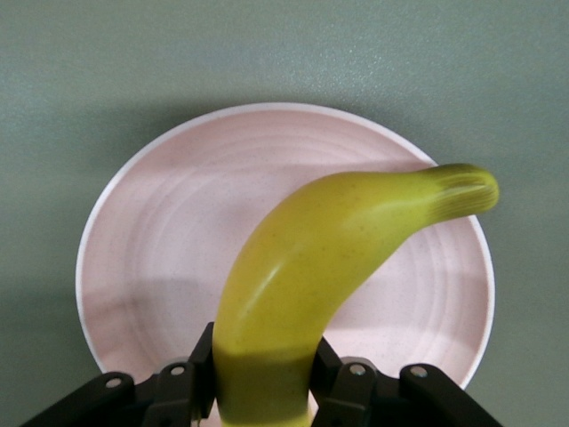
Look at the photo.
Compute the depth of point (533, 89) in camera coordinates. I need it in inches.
approximately 6.0 inches
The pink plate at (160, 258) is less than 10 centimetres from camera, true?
nope
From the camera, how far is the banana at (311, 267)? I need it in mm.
approximately 105 millimetres
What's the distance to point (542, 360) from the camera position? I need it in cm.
approximately 19.1 centimetres
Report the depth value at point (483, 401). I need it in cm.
approximately 20.1 centimetres
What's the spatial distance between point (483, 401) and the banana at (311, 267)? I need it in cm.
approximately 17.2 centimetres
